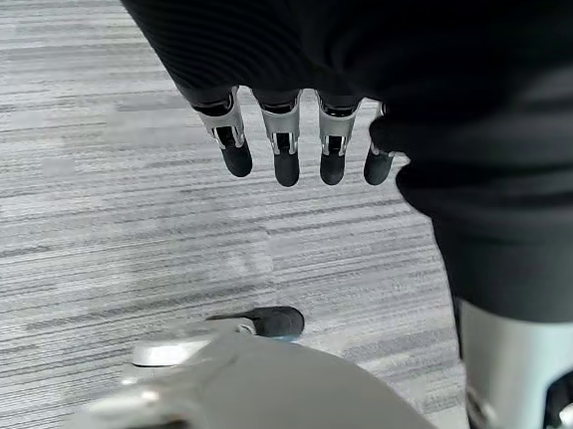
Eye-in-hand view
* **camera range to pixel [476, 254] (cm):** 5.9
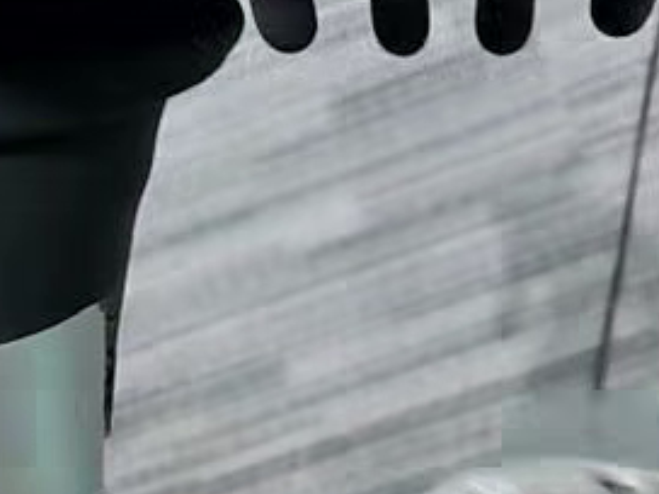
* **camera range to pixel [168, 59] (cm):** 6.3
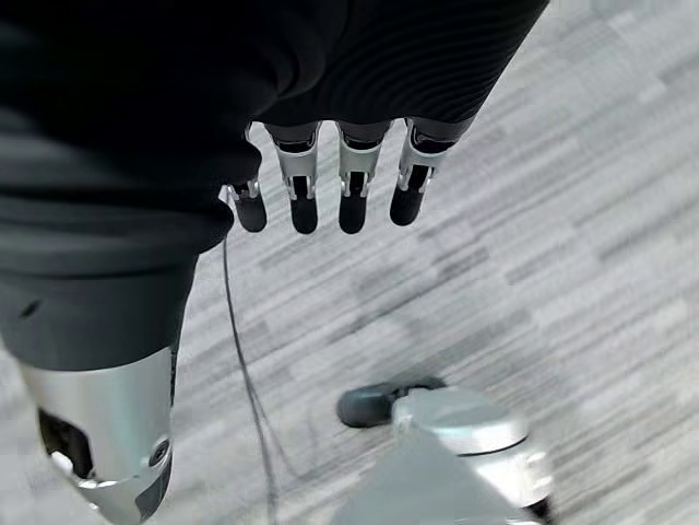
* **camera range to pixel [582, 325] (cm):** 56.2
